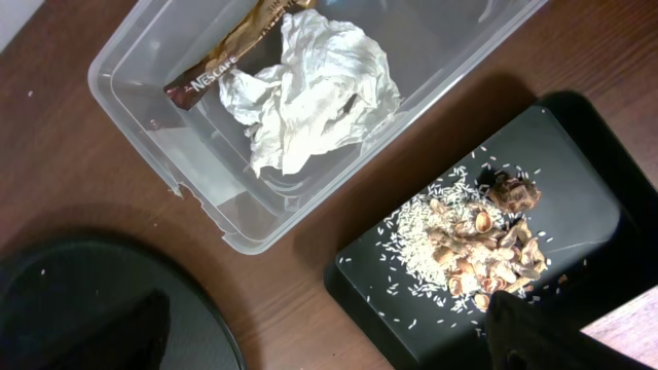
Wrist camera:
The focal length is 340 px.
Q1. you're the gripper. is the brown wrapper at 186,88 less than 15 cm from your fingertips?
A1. no

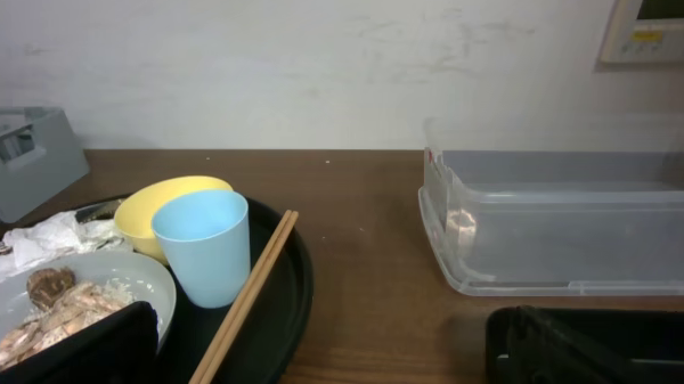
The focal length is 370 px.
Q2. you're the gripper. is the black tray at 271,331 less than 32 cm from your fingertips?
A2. yes

